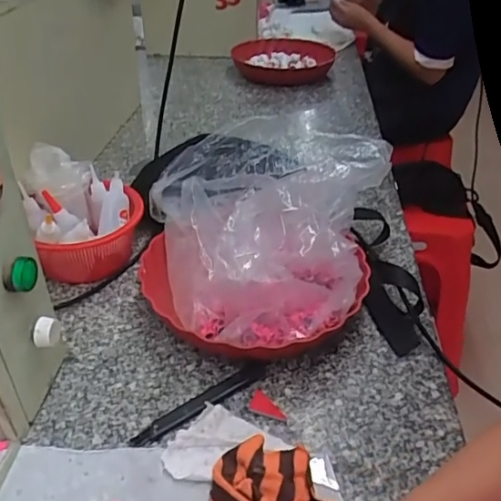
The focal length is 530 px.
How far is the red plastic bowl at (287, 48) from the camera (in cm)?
124.9
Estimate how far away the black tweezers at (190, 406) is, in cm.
48.6
